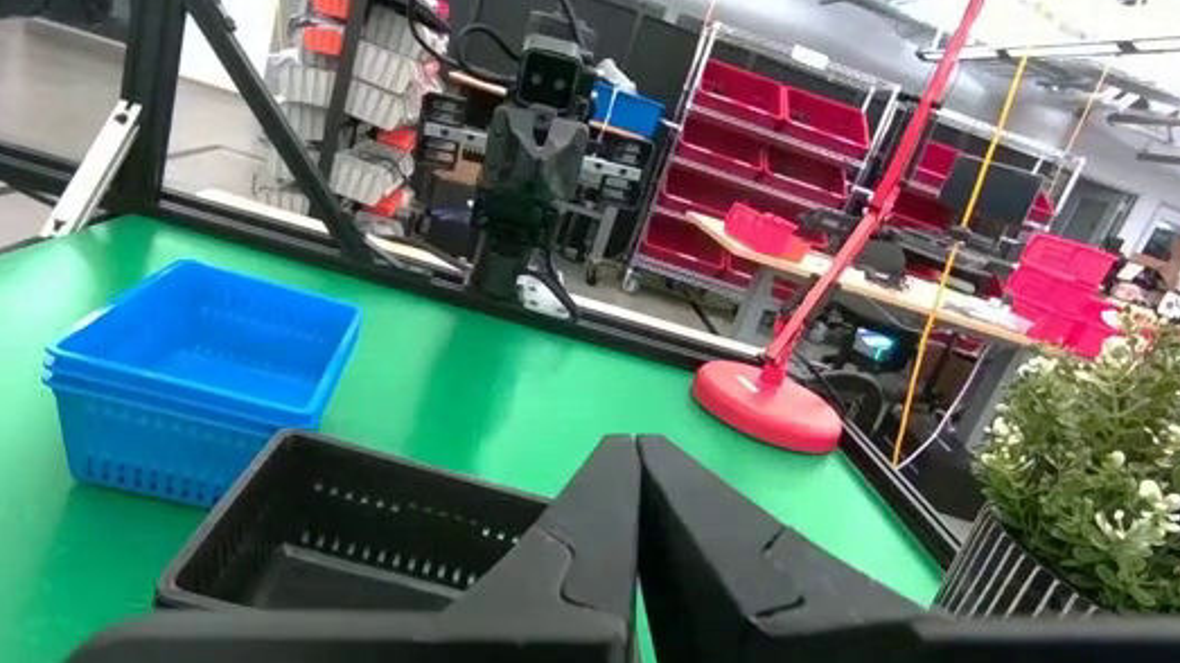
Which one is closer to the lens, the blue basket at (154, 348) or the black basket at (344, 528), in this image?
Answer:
I'd say the black basket.
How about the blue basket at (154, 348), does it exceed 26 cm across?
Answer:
No.
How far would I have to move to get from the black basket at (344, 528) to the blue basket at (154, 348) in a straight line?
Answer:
About 19.0 cm.
